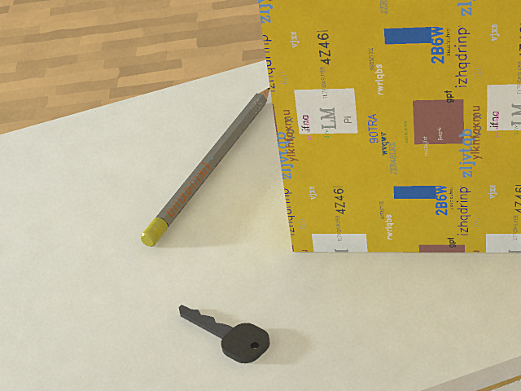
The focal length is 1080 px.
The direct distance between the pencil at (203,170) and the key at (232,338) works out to 13 cm.
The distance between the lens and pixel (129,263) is 54 cm.
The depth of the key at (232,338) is 49 cm.
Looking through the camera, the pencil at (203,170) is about 58 cm away.
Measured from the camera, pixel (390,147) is 48 cm away.
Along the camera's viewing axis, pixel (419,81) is 46 cm out.
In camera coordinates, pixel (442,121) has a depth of 47 cm.
